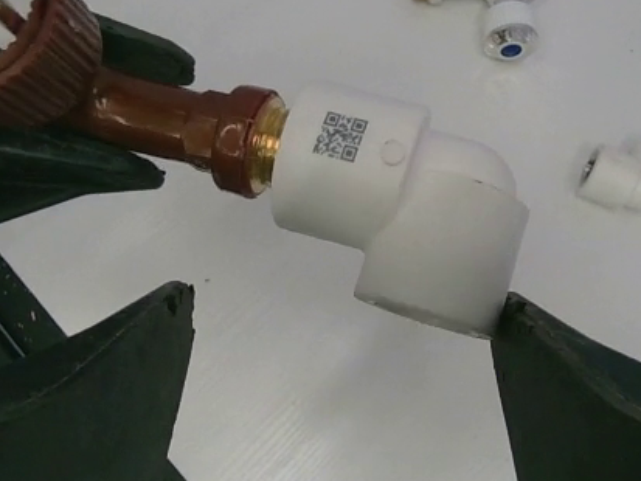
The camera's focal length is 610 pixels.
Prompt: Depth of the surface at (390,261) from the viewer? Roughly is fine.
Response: 143 mm

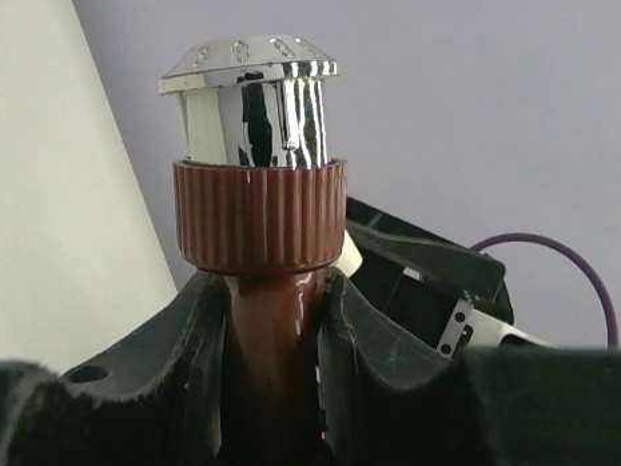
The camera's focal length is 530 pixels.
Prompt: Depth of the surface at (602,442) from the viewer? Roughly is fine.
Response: 33 mm

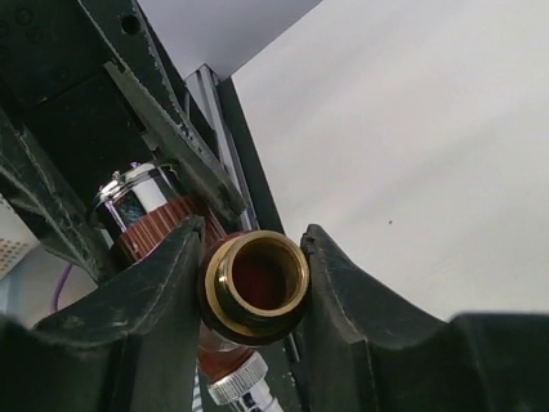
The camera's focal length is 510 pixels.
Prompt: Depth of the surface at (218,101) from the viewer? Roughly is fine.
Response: 709 mm

